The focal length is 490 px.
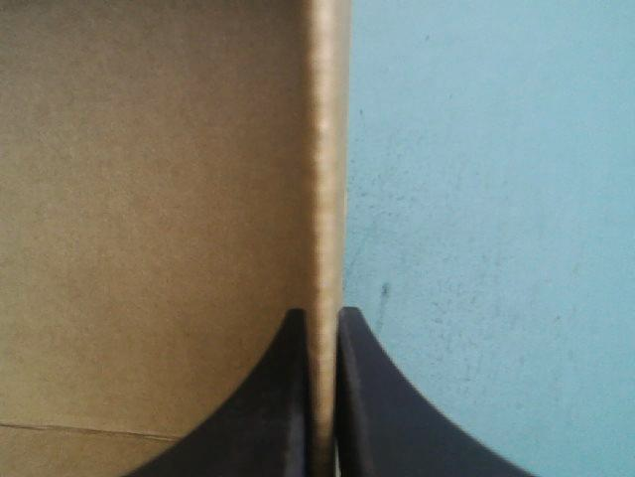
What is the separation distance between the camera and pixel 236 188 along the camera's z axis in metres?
0.158

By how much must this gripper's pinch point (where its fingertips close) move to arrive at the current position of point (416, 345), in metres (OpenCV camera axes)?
(0.072, 0.064, 0.242)

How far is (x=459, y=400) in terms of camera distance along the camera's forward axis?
35.8 cm

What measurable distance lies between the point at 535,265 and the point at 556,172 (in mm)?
78

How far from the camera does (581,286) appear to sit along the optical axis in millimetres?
378

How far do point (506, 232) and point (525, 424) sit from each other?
14.1 centimetres

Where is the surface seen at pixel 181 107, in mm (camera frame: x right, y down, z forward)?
(-42, -34, 153)

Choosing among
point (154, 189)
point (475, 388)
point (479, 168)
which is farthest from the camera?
point (479, 168)

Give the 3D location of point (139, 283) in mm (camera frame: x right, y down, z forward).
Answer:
(-61, 24, 170)

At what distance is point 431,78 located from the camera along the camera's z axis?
40.6 centimetres

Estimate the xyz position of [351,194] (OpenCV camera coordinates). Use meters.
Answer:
(0.028, -0.017, 0.386)

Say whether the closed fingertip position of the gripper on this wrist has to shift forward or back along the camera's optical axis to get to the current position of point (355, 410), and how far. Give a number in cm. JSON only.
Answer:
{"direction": "back", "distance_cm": 4.5}

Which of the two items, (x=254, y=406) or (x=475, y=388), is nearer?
(x=254, y=406)

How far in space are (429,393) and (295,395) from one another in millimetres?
306

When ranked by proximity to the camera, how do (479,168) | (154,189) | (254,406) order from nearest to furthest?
(254,406)
(154,189)
(479,168)

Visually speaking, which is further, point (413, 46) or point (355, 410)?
point (413, 46)

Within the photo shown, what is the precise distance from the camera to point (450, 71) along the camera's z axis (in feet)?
1.337

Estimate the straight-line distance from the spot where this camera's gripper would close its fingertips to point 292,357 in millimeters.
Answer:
30

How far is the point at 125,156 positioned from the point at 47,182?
0.029 meters

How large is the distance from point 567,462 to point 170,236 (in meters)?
0.340

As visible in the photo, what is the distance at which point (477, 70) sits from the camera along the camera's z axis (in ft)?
1.341

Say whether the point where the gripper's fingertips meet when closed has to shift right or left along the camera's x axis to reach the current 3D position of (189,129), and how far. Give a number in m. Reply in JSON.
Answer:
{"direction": "left", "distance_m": 0.042}

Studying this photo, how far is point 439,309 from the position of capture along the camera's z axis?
370 mm

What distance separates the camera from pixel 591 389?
1.193ft

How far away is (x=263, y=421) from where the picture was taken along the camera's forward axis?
0.238 feet

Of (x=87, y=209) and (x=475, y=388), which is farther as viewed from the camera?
(x=475, y=388)

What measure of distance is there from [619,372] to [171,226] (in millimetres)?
359
